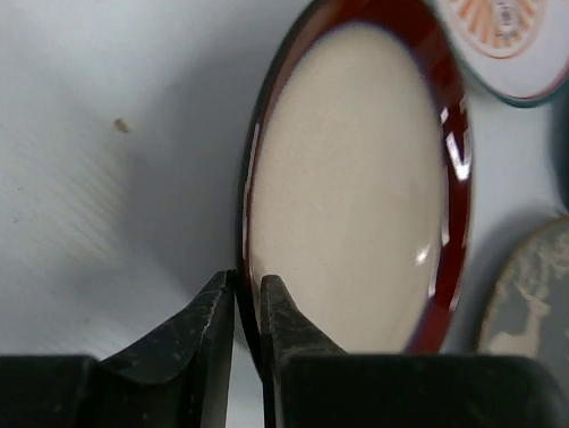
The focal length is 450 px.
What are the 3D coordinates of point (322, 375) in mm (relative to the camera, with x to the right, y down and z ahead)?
(3, 12, 33)

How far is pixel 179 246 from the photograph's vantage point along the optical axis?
19.3 centimetres

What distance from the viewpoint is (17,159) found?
0.521ft

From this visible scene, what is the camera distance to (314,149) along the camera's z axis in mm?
204

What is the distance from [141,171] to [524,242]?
10.14 inches

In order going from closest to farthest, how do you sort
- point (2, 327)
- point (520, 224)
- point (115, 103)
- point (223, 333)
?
point (223, 333)
point (2, 327)
point (115, 103)
point (520, 224)

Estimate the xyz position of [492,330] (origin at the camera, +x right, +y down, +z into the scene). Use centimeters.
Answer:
(14.1, 7.9, 30.3)

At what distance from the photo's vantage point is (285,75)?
0.18 meters

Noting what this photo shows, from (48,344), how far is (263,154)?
0.11 metres

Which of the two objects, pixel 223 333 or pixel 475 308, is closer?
pixel 223 333

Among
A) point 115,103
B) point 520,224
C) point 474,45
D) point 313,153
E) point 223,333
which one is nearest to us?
point 223,333

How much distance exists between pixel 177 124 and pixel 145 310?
0.08 meters

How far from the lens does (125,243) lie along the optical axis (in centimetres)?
18.0

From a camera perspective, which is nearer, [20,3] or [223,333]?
[223,333]

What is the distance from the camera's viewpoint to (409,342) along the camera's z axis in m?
0.26

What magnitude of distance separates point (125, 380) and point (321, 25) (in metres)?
0.18

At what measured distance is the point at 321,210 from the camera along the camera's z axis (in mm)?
209

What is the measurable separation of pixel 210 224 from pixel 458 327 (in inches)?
7.73

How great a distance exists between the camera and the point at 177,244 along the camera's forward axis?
0.19 meters

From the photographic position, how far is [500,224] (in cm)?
32.7

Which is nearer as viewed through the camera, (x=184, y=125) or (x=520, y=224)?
(x=184, y=125)

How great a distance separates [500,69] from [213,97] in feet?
0.71

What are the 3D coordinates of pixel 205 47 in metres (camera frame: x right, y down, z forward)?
(-0.035, -0.074, 0.199)
